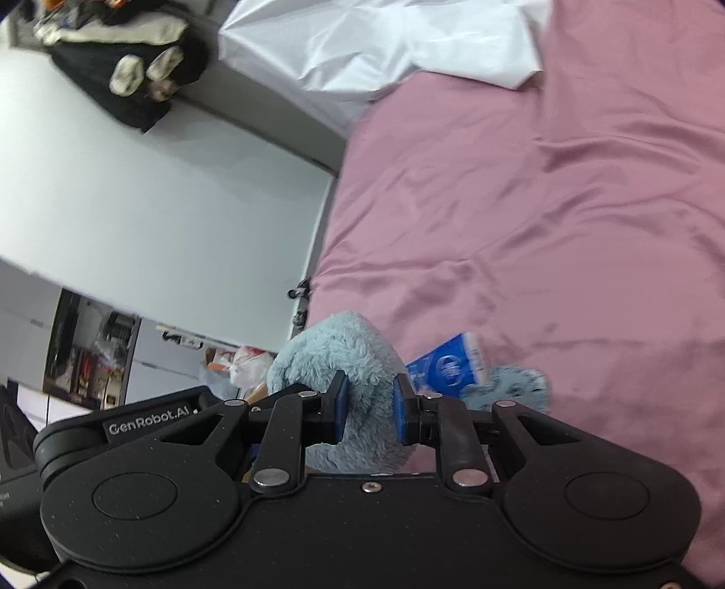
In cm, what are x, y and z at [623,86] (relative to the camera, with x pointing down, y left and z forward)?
(-17.0, -20.2, 17.3)

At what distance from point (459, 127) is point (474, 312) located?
0.214 metres

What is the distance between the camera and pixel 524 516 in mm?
43

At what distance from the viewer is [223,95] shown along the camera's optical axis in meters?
1.125

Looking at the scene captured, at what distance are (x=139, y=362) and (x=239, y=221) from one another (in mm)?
1433

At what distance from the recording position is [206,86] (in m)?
1.065

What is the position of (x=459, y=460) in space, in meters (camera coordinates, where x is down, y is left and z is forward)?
(0.034, -0.018, 0.063)

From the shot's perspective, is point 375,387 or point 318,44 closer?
point 375,387

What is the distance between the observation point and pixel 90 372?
193.9 centimetres

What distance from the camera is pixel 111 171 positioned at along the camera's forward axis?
963 mm

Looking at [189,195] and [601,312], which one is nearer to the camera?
[601,312]

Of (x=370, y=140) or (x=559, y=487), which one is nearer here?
(x=559, y=487)

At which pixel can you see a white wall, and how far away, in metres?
(159, 218), 1.109 metres

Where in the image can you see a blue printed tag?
(447, 365)

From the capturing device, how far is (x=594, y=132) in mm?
193

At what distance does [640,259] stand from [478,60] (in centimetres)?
29.7

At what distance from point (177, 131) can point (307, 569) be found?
155.8 cm

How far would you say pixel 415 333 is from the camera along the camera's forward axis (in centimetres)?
30.1

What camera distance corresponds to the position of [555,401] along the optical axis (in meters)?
0.179
